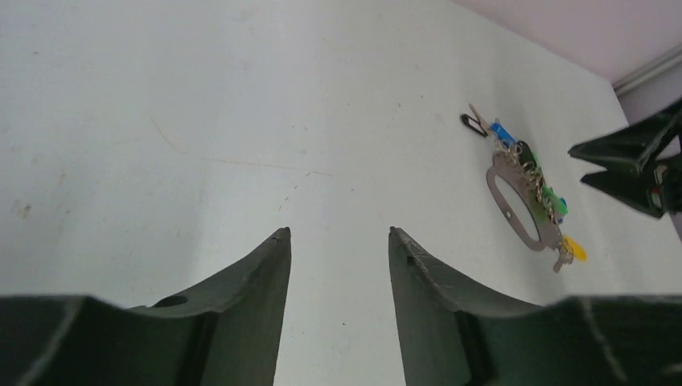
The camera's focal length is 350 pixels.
Q: Quick one: the spot at pixel (x=515, y=90) nearer the lens than the spot at pixel (x=374, y=175)?
A: no
Q: Give the 3D distance separating the spot at pixel (x=178, y=249) and the spot at pixel (x=330, y=16). I need it in metres.
A: 0.334
Q: How far is the spot at pixel (x=178, y=249) from me, looking through this camera in metres?
A: 0.254
Q: closest to cam between the spot at pixel (x=330, y=16) and the spot at pixel (x=314, y=264)?
A: spot at pixel (x=314, y=264)
